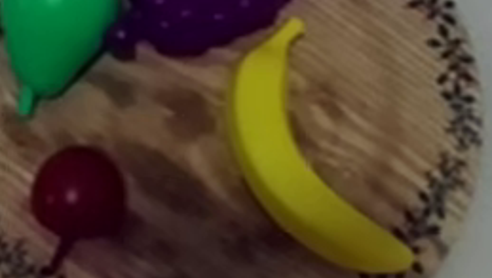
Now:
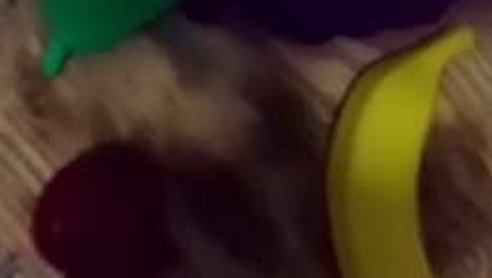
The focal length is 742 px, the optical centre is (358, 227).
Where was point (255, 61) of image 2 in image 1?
[161, 78]
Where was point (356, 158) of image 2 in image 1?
[241, 116]
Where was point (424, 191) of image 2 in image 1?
[300, 135]
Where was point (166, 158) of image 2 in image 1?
[116, 155]
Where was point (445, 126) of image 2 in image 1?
[302, 89]
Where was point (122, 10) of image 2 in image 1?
[67, 51]
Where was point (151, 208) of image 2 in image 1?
[110, 169]
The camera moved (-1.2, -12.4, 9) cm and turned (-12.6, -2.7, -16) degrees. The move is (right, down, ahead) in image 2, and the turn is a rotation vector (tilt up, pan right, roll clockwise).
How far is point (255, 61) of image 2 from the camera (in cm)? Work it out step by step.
Same point in image 1: (161, 78)
Lens distortion: too large to triangulate
Estimated depth ≈ 27.1 cm
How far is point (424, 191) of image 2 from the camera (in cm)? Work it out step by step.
Same point in image 1: (300, 135)
Lens distortion: small
With the camera's turn undone = (300, 135) rotated by (12.6, 2.7, 16) degrees = (385, -44)
Parallax in y = -44 − 191 = -235 px
Pixels from centre = -44 − 227 = -271 px
Depth = (focal length × move down − pixels from centre × move ahead) / parallax = (742 × (-12.4) − (-271) × 9) / (-235) = (-9200.8 − (-2439)) / (-235) = -6761.8 / (-235) = 28.8 cm
